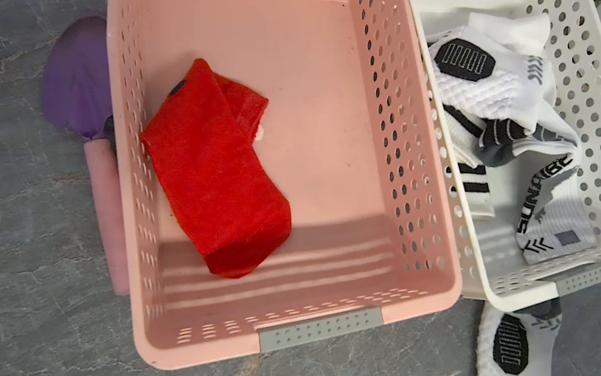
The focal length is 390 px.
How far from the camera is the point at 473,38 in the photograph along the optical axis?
361mm

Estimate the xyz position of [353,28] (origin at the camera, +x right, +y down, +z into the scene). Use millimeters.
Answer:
(53, -146, 390)

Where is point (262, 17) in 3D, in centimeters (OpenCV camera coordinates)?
(-3.3, -14.5, 36.9)

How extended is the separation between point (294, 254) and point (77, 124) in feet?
0.600

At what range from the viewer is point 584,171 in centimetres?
39.1

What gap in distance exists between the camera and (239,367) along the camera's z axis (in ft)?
0.994

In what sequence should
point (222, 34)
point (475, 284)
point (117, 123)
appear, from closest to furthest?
point (117, 123), point (475, 284), point (222, 34)

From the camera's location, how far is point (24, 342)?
277 millimetres

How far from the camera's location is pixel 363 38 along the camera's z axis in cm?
37.5

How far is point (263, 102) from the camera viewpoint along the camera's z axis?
0.343 metres

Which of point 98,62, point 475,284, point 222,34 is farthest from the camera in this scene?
point 222,34

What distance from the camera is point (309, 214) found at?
0.339 metres

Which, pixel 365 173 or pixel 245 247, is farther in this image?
pixel 365 173

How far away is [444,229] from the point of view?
10.89 inches

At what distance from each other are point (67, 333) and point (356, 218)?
231 mm

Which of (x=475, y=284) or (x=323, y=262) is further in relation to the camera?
(x=323, y=262)

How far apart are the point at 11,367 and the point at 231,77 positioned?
25.3 centimetres

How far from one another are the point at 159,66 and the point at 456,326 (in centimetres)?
33.4

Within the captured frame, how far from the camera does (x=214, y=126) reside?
30.2cm

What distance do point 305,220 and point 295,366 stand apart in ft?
0.362

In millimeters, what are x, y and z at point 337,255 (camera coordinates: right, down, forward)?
(33, 55, 336)

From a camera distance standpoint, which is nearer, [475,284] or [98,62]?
[475,284]

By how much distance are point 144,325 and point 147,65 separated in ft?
0.672
